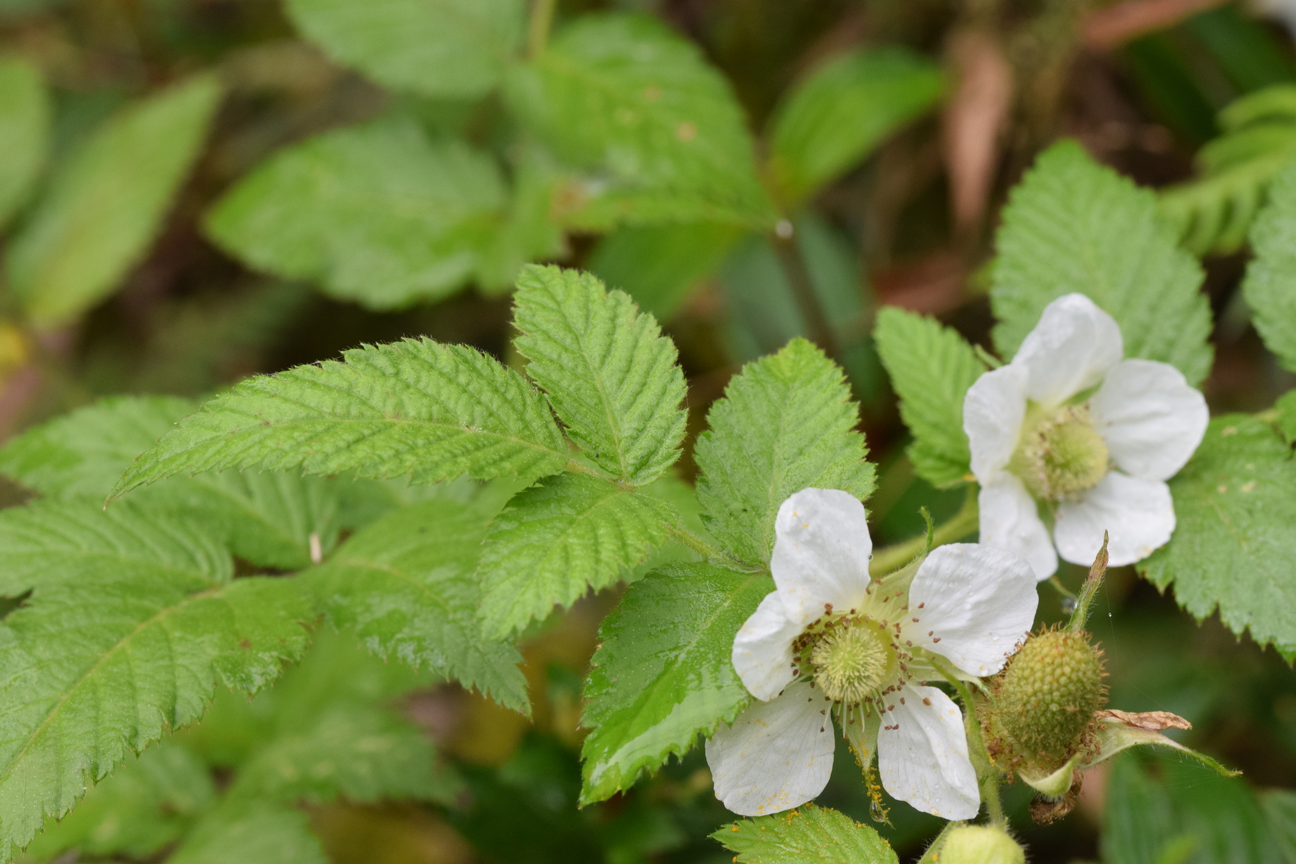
At what distance from the camera does the white petal near 927,754 appear (mm)? No need to be exact. Answer: 135 mm
At what distance from the camera does the serrated green leaf near 369,421 appear (mm)? No need to be exact. Answer: 133 mm
At what distance from the camera does the green unripe fruit near 1047,697 appear (mm)? No need to be exact. Answer: 127 mm
At what distance from the camera does the white flower near 865,662 appear (mm)? No need to be exact. Answer: 136 mm
At what distance from the camera does the point at 659,447 appear (mm)? No need to be exact. Answer: 140 mm
At what distance from the camera does the point at 986,580 appear (mm)? No need to be exact. Answer: 133 mm
How far from the camera would you say the point at 149,629 is (mm)? No need to be exact. Answer: 147 mm
Let me know the depth of the point at 1158,455. Answer in mm. No need to be exact. Answer: 160 mm
